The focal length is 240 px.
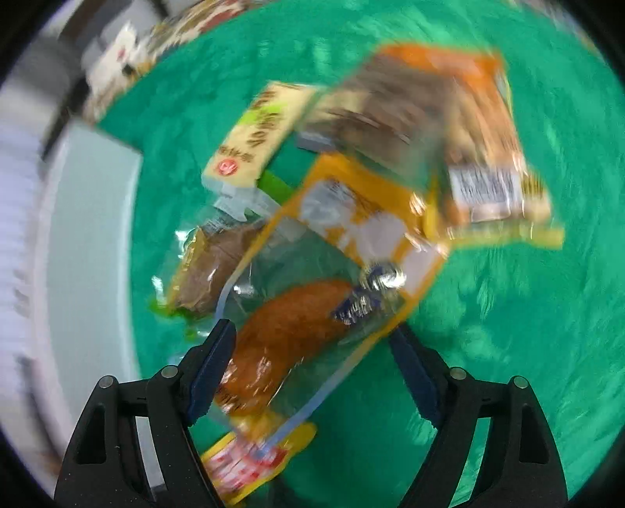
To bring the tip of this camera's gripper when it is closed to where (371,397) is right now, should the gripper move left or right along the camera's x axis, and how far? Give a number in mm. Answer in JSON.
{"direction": "right", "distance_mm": 34}

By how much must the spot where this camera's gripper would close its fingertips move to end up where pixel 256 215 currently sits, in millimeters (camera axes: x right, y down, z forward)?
(-34, -63, 16)

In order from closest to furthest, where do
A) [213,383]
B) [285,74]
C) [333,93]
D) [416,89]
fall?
[213,383] → [416,89] → [333,93] → [285,74]

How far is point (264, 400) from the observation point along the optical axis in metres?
0.112

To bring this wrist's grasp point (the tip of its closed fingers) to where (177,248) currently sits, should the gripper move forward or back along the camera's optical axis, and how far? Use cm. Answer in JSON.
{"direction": "forward", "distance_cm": 4.6}

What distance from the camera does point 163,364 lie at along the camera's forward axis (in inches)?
6.73

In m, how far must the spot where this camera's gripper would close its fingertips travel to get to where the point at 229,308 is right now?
0.049

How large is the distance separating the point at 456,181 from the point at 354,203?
54 millimetres

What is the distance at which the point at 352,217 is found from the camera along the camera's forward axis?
0.120 m

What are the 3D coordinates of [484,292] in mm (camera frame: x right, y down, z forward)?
(96, 19, 105)

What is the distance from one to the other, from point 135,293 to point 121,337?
47mm

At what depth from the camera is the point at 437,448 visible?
0.131 ft

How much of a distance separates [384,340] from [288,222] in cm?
8.3

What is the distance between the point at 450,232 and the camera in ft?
0.338

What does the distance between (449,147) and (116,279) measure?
0.279 m

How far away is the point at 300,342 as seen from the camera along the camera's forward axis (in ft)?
0.368

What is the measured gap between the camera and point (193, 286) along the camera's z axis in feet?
0.482

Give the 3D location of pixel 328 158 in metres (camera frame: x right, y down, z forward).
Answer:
(0.011, -0.057, 0.127)

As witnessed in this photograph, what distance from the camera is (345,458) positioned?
11.6 cm

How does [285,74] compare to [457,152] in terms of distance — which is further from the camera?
[285,74]

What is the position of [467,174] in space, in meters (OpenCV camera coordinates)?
(0.077, -0.041, 0.094)

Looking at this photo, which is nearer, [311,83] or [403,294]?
[403,294]

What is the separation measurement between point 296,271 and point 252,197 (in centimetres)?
5.6

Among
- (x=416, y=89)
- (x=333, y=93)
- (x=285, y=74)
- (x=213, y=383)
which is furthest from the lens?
(x=285, y=74)

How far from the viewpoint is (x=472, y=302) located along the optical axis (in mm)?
107

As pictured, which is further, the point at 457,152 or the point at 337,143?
the point at 337,143

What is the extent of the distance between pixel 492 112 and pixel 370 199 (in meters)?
0.095
